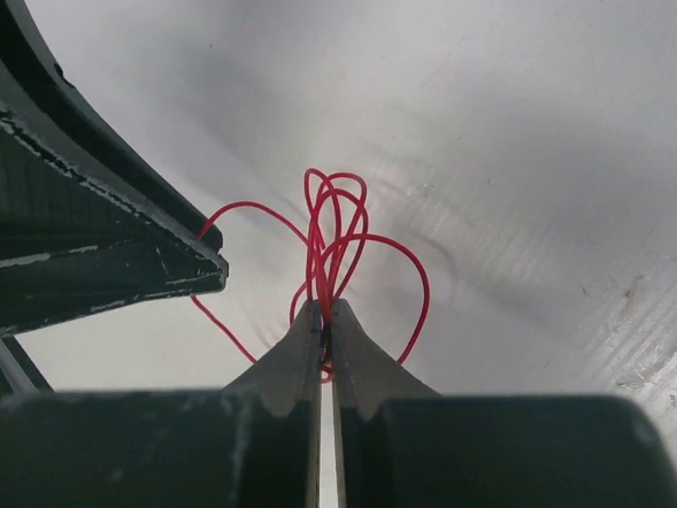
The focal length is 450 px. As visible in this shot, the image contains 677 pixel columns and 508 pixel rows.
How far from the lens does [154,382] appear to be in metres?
0.244

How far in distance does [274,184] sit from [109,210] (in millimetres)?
88

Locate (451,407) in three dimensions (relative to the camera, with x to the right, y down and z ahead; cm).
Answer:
(0.8, 1.1, 3.3)

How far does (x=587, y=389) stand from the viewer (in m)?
0.151

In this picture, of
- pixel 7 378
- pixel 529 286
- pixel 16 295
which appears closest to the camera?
pixel 16 295

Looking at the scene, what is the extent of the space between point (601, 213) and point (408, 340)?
0.082 meters

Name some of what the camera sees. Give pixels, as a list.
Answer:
- red cables (336, 221)

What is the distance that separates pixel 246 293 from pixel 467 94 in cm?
13.1

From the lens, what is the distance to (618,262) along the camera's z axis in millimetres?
148

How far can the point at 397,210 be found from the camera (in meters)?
0.183

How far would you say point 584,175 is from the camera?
153 millimetres

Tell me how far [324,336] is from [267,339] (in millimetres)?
102

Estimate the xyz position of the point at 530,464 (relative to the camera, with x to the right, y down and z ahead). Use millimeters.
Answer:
(13, 14, 30)

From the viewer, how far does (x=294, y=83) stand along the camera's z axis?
0.683 ft

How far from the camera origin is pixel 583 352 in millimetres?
152

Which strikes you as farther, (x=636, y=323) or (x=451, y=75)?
(x=451, y=75)

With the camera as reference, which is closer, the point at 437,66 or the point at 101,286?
the point at 101,286

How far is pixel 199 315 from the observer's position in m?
0.231
